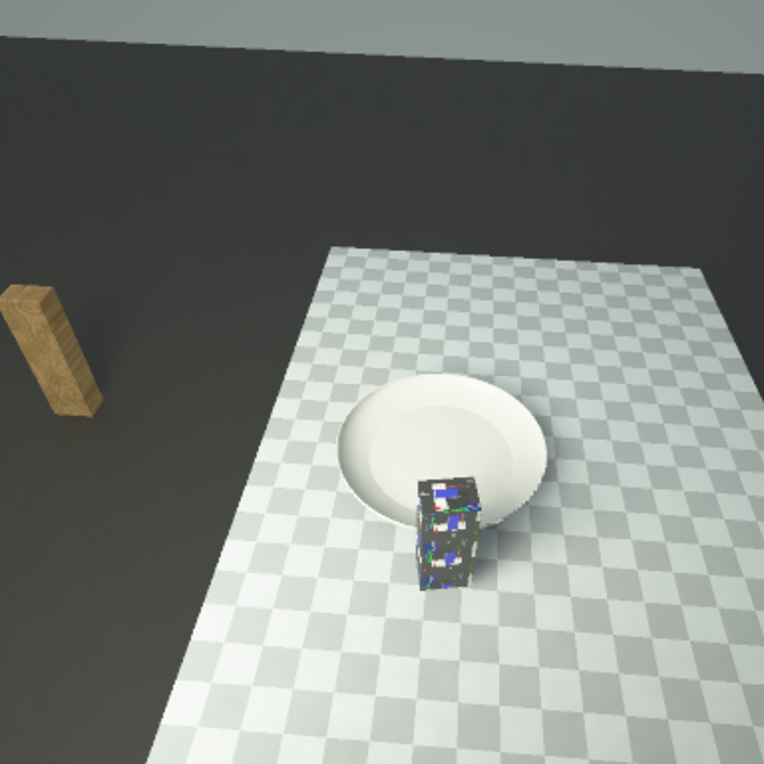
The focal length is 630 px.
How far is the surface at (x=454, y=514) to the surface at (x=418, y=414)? 25.5 centimetres
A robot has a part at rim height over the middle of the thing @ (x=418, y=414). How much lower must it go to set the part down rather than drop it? 2.1 centimetres
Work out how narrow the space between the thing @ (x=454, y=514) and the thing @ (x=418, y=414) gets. 1.0 centimetres
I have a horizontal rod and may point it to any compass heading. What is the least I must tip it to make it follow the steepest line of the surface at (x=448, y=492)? 0°
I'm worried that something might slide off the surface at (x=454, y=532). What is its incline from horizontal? 90°
